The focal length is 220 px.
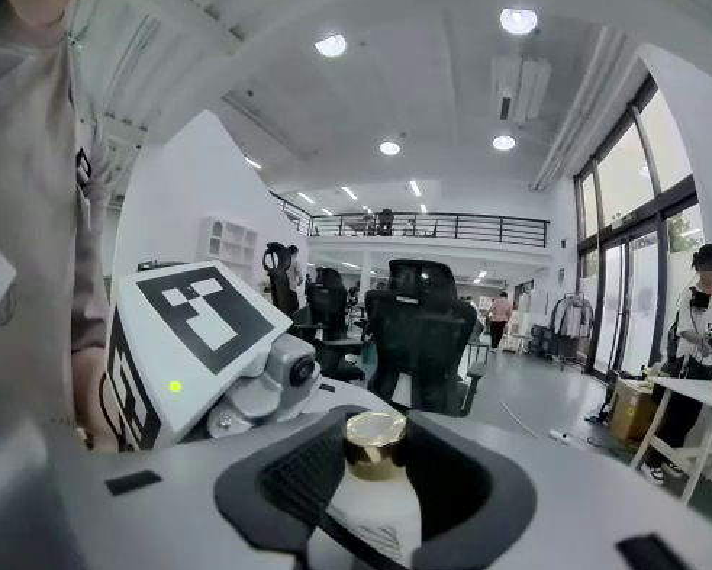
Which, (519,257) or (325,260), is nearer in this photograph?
(519,257)

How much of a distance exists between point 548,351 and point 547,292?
177.1 centimetres

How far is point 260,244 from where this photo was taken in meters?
4.328

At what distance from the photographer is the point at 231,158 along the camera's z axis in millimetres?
3456

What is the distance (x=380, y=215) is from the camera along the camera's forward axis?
7064 mm

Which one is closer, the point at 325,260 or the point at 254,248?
the point at 254,248

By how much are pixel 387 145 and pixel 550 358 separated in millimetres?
6630

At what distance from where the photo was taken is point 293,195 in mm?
7991

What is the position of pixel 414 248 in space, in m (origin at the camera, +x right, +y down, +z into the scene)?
(1.702, -1.092, 6.340)

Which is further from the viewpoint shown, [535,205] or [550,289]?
[535,205]

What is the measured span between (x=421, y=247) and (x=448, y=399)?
5.798m

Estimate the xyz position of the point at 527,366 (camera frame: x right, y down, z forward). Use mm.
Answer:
(3252, 1498, 3291)

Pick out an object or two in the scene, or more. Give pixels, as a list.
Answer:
- bottle [373, 496]

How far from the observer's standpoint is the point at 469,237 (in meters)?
5.807

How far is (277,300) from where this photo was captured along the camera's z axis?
4.132 ft

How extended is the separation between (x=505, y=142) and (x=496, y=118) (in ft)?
2.025

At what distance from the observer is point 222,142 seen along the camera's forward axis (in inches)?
126.83

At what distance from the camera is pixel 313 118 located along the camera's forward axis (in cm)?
533.4
